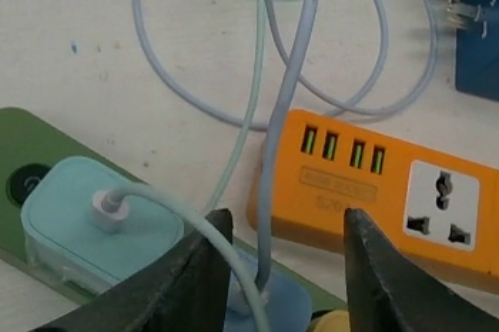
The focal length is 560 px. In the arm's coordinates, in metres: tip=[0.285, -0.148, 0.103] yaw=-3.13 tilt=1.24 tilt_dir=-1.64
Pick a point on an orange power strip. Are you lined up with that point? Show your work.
Orange power strip: at (486, 228)
Going straight down, the gripper lands at: (240, 269)
Offset right in the picture ≈ 0.101 m
Offset up in the picture ≈ 0.017 m
Picture right, in the arm's axes = (cos(yaw), sin(yaw)) = (cos(-3.13), sin(-3.13)) = (-1.000, -0.012)
Picture up, in the arm's axes = (-sin(yaw), cos(yaw)) = (0.012, -1.000)
Move = offset right × picture right + offset up × picture up = 0.101 × (-1.000, -0.012) + 0.017 × (0.012, -1.000) = (-0.101, -0.018) m
Target = tip + move = (0.285, -0.148) + (-0.101, -0.018) = (0.184, -0.166) m
Length of the move = √((-0.101)² + (-0.018)²) = 0.103 m
Lined up (within 0.02 m)? 0.103 ≥ 0.02, so no
